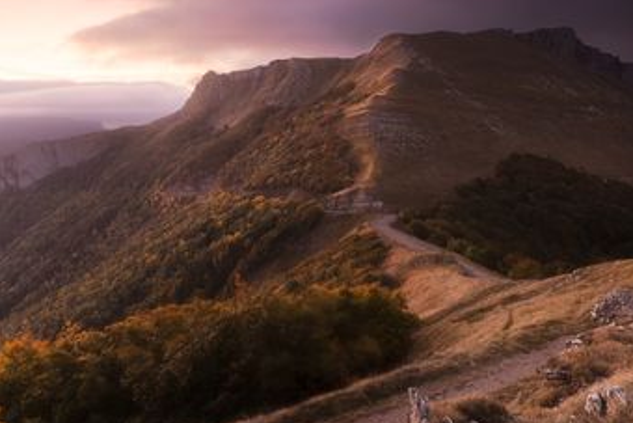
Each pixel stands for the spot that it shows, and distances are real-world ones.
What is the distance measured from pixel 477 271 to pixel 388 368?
61.8 ft

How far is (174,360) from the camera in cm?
2517

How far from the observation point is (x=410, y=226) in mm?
59579

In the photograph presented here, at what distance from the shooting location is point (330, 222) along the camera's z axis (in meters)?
69.9

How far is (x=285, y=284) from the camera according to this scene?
5235cm

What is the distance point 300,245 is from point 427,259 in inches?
982

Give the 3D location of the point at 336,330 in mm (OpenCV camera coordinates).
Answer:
(1040, 6208, 28726)

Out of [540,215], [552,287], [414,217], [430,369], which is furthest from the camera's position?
[540,215]

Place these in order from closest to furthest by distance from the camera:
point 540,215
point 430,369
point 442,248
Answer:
point 430,369, point 442,248, point 540,215

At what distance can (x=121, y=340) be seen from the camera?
29.9m

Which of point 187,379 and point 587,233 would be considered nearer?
point 187,379

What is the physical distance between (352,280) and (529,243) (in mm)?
27124

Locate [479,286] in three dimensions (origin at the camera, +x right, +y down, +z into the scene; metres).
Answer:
(10.99, 5.07, 37.18)

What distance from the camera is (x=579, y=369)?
679 inches

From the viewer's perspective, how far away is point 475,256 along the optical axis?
49928 mm

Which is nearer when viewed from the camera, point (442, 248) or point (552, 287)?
point (552, 287)

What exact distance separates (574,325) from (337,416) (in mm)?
12777

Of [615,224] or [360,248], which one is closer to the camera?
[360,248]

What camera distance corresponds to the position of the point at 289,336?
26396 mm

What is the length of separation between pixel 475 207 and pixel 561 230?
40.2ft

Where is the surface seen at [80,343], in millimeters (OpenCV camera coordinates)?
(-12759, 7226, 30379)

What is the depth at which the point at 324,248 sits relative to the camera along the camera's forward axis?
6285 cm

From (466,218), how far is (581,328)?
40885mm
